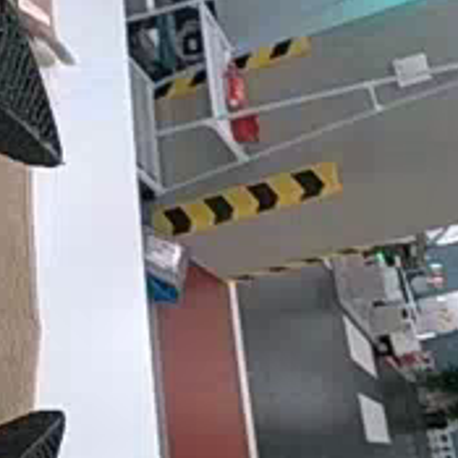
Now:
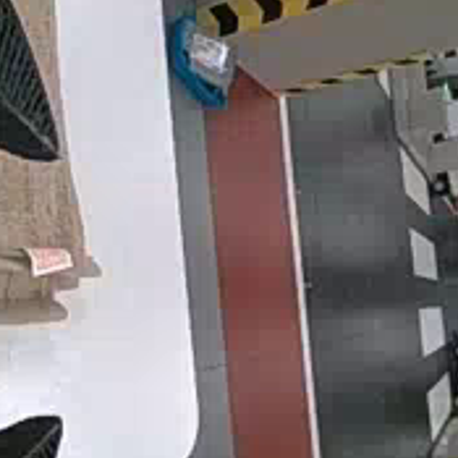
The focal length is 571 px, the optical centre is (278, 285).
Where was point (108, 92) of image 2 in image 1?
[98, 451]
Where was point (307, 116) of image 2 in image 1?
[256, 300]
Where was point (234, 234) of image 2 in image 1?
[187, 426]
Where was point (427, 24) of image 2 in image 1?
[366, 221]
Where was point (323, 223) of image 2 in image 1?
[275, 401]
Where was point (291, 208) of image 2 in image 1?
[244, 389]
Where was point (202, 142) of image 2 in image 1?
[155, 335]
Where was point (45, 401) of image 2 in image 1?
out of view
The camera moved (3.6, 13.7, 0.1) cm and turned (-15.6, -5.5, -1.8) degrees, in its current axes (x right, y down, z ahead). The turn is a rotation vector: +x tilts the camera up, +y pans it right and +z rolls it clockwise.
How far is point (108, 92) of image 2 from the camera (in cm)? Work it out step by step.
Same point in image 1: (98, 451)
Lens distortion: small
Without the rotation = (98, 451) rotated by (15.6, 5.5, 1.8) degrees = (160, 284)
Disparity in y = 284 − 92 = 192 px
Pixels from centre = 284 − 285 = -1 px
Depth = (focal length × move down − pixels from centre × move ahead) ÷ disparity = (571 × 13.7 − (-1) × 0.1) ÷ 192 = (7822.7 − (-0.1)) ÷ 192 = 7822.8 ÷ 192 = 40.7 cm
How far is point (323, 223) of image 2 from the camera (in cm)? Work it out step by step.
Same point in image 1: (275, 401)
Lens distortion: small
Without the rotation = (275, 401) rotated by (15.6, 5.5, 1.8) degrees = (329, 245)
Disparity in y = 245 − 223 = 22 px
Pixels from centre = 245 − 285 = -40 px
Depth = (focal length × move down − pixels from centre × move ahead) ÷ disparity = (571 × 13.7 − (-40) × 0.1) ÷ 22 = (7822.7 − (-4)) ÷ 22 = 7826.7 ÷ 22 = 355.8 cm
